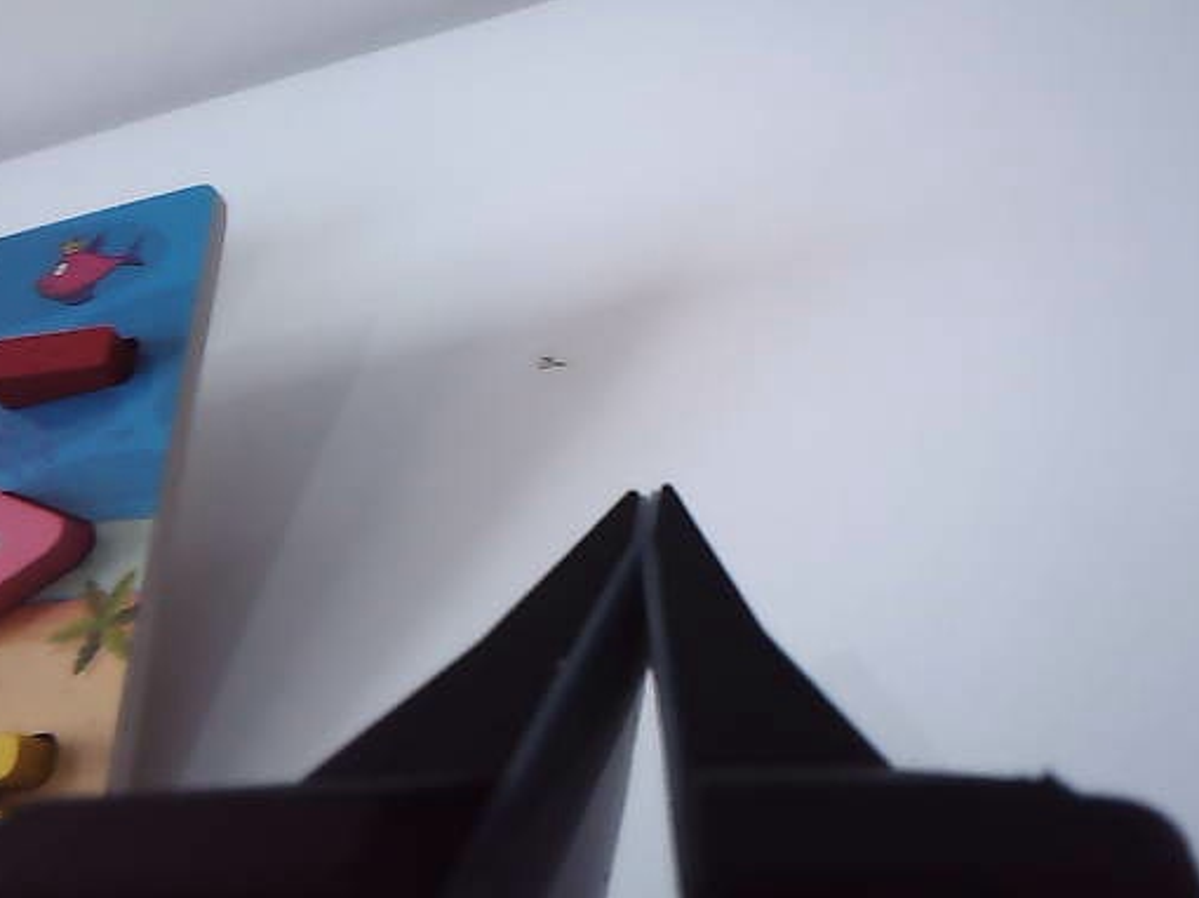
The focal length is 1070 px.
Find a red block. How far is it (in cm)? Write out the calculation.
Pixel: (52, 365)
Edges: (50, 332), (58, 397)
Size in pixels = √((58 - 50)² + (397 - 332)²) = 65 px
Real size ≈ 1.6 cm
Depth = focal length · real size / size in pixels = 1070 · 1.6 / 65 = 26.3 cm
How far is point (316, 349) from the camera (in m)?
0.347
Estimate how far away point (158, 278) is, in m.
0.279
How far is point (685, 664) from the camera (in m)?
0.079
